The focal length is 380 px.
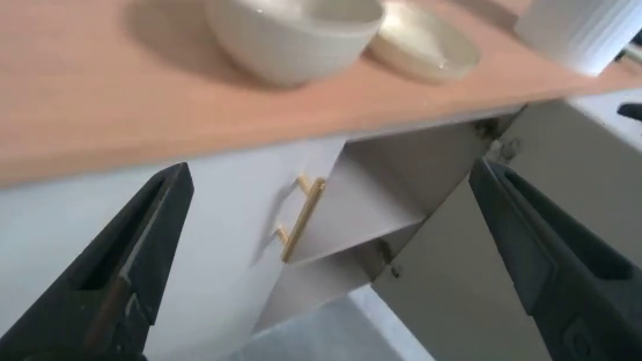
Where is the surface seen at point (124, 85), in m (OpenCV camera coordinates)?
(-0.109, -0.053, 0.204)

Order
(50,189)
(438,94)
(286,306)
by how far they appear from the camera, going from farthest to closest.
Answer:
(286,306)
(438,94)
(50,189)

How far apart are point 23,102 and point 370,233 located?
23.59 inches

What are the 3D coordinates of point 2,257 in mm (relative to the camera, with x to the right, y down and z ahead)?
(-178, 43, 200)

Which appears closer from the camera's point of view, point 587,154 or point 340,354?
point 587,154

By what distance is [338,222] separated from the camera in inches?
27.43

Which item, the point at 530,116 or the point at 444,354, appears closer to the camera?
the point at 530,116

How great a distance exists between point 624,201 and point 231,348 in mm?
708

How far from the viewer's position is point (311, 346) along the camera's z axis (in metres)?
0.92

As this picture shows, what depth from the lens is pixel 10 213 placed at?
0.599 ft

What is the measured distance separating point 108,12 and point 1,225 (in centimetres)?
15.6

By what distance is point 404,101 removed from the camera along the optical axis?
1.030 feet

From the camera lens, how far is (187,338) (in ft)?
1.85

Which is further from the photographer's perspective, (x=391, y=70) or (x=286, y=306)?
(x=286, y=306)

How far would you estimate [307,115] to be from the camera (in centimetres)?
25.2

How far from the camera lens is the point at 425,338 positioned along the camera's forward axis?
0.89 meters

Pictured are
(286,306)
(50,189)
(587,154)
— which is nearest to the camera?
(50,189)

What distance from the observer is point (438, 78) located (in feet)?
1.20

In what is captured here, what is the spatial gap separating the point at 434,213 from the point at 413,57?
477mm

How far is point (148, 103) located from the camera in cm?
20.2

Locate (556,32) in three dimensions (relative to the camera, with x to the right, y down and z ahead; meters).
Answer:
(0.347, -0.217, 0.569)

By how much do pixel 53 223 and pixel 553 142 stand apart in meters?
0.63

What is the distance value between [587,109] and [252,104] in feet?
1.72
